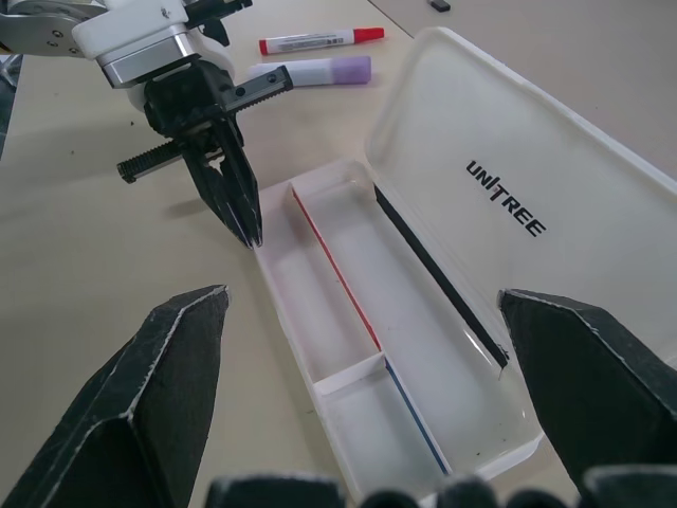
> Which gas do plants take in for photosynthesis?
Carbon dioxide
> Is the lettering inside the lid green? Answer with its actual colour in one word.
Black
> the spot at pixel <407, 439> further from lens than the lavender marker seen at <314, 72>
nope
> Is the spot at pixel <284, 253> more distant from the camera than 0.6 metres?
nope
> Depth ordering question: the spot at pixel <604, 210> in front of the spot at pixel <387, 131> relative to the camera?
yep
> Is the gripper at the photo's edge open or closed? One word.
Open
> Identify the one closer to the camera: the spot at pixel <186, 90> or the spot at pixel <310, 213>.
It looks like the spot at pixel <186, 90> is nearer.
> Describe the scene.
An open white case with divided compartments lies on a pale tabletop, with a robot arm's black gripper reaching its edge. Two markers rest on the table behind it. Dark gripper jaws frame the view from both lower sides.
